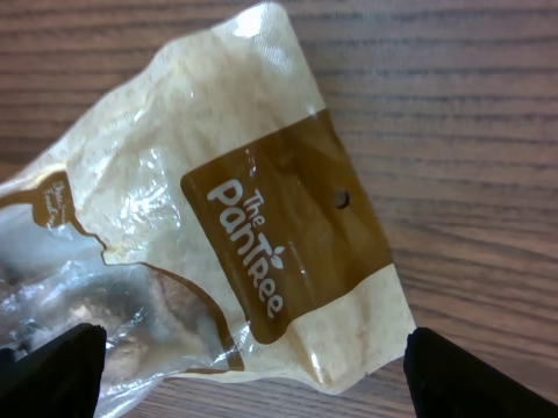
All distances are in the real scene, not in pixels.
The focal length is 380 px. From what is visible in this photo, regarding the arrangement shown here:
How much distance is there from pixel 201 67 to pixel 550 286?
0.532 feet

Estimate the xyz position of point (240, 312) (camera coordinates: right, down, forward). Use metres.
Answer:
(-0.015, 0.039, 0.139)

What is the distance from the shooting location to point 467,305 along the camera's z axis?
0.164 meters

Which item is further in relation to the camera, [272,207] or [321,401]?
[321,401]

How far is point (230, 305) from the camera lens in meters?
0.139

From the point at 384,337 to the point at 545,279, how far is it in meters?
0.069

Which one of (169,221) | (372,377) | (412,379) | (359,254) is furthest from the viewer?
(372,377)

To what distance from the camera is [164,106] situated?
0.410 feet

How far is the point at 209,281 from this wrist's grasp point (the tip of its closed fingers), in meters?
0.047

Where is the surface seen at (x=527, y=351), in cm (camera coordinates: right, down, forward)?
(10.7, 6.1, 16.8)

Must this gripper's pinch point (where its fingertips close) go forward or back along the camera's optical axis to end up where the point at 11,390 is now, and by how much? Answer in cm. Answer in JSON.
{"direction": "back", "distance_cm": 3.5}

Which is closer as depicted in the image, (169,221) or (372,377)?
(169,221)

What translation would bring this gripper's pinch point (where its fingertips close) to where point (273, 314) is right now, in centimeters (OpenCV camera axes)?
(0.4, 0.5, 4.7)

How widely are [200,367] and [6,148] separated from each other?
0.129m

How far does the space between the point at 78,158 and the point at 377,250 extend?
0.400 feet

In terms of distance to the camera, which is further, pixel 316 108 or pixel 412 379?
pixel 316 108

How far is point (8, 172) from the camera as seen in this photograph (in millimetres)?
163

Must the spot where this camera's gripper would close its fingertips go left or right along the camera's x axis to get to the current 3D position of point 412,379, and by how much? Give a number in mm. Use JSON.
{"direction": "right", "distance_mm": 39}

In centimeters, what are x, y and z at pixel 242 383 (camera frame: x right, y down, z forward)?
(-1.8, 8.5, 18.2)

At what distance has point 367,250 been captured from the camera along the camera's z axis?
0.156m

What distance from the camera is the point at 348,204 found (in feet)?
0.500

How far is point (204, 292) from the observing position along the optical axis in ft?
0.456

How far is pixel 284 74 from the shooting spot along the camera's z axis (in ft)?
0.458

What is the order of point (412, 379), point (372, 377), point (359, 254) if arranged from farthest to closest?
point (372, 377)
point (359, 254)
point (412, 379)

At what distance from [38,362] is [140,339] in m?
0.088

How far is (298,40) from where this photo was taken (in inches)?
5.58
